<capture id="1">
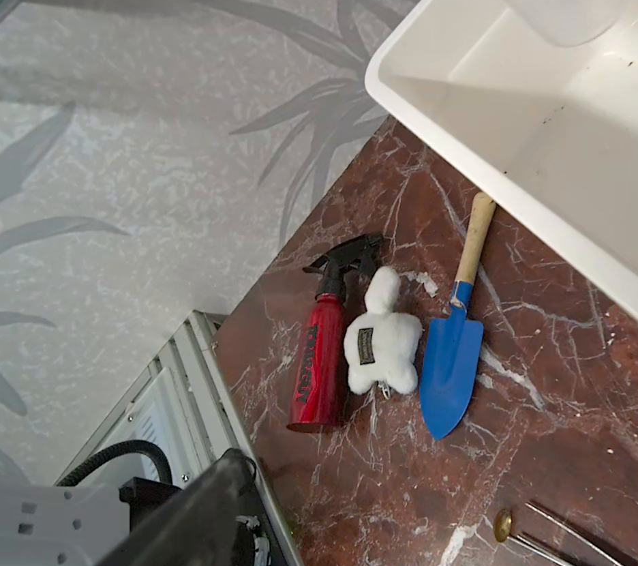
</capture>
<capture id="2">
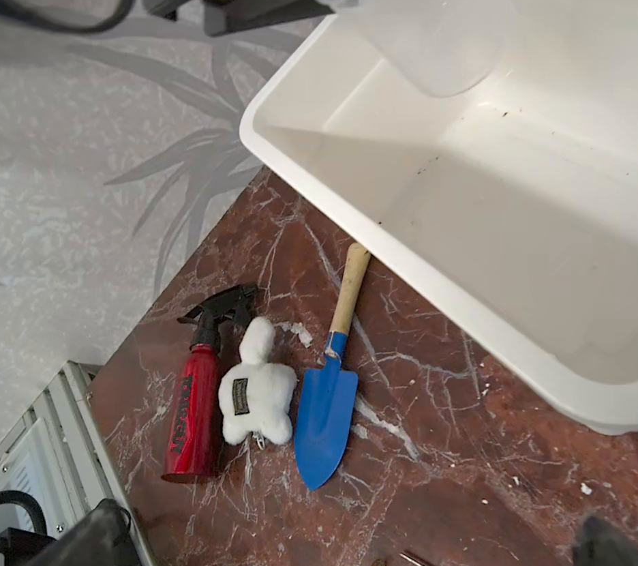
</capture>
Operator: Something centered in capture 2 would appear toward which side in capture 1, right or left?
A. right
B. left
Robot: A
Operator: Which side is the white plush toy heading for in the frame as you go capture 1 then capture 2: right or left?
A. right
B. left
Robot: B
